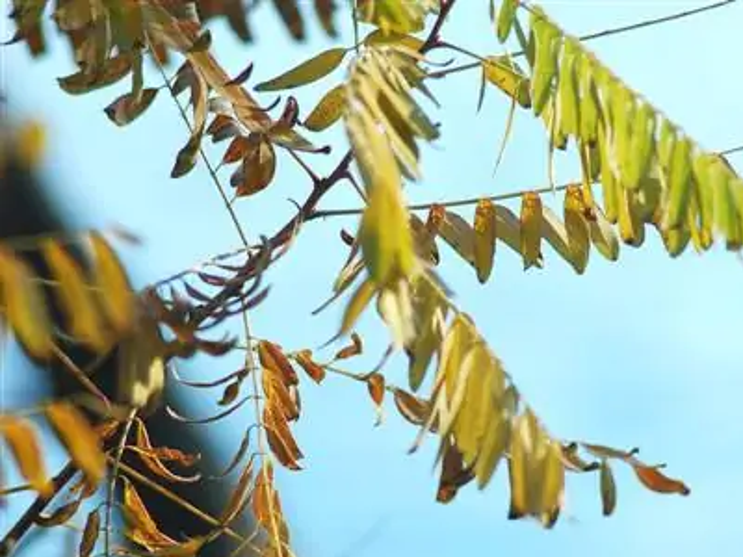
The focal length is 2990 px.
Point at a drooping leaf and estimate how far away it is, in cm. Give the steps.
Location: (75, 297)
Opposite edges: (49, 240), (101, 351)
Size in pixels = √((101 − 49)² + (351 − 240)²) = 123 px
True size ≈ 3.8 cm
Distance = focal length × true size ÷ size in pixels = 2990 × 3.8 ÷ 123 = 92.4 cm
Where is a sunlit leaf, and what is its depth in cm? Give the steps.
Location: (305, 71)
Opposite edges: (259, 91), (346, 52)
Size in pixels = √((346 − 259)² + (91 − 52)²) = 95 px
True size ≈ 3.8 cm
Distance = focal length × true size ÷ size in pixels = 2990 × 3.8 ÷ 95 = 119.6 cm
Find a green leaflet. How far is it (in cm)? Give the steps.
Location: (543, 62)
Opposite edges: (539, 114), (547, 21)
Size in pixels = √((547 − 539)² + (114 − 21)²) = 93 px
True size ≈ 3.5 cm
Distance = focal length × true size ÷ size in pixels = 2990 × 3.5 ÷ 93 = 112.5 cm
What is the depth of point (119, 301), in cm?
92.5
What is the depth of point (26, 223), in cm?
140.0
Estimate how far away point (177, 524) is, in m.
1.470
